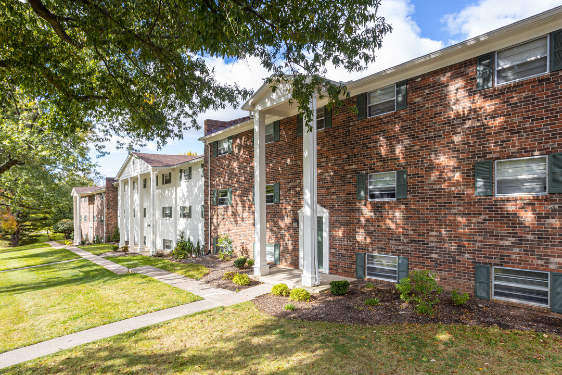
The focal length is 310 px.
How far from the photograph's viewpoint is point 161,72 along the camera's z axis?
8.66 metres

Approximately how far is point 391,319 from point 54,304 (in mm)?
10175

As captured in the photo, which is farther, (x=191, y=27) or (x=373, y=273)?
(x=373, y=273)

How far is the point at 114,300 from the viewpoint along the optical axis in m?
9.80

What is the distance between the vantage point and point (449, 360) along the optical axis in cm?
505

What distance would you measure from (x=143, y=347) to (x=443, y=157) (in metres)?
8.59

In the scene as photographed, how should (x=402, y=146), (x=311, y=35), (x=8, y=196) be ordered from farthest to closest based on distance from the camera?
(x=8, y=196), (x=402, y=146), (x=311, y=35)

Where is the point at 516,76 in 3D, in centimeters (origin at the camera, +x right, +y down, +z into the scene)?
(564, -266, 732)

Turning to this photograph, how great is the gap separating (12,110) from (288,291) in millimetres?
15815

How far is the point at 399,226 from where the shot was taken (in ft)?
30.5

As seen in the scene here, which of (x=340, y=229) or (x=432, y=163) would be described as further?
(x=340, y=229)

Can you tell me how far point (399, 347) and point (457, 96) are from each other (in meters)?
6.44

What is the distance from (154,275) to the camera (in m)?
13.6

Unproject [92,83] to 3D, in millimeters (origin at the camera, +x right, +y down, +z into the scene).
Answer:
(-5852, -3237, 9477)

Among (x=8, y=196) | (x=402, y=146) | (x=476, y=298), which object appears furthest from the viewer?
(x=8, y=196)

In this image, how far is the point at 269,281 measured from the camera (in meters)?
10.9

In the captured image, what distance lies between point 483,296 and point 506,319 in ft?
3.35

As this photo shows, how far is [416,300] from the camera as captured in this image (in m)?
7.23

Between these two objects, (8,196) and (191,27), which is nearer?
(191,27)

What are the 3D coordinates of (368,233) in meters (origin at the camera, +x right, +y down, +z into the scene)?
(2.87, 1.50, 10.06)

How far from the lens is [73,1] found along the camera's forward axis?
22.4 ft

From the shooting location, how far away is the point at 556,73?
6.74 m

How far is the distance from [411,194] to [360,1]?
5493 mm
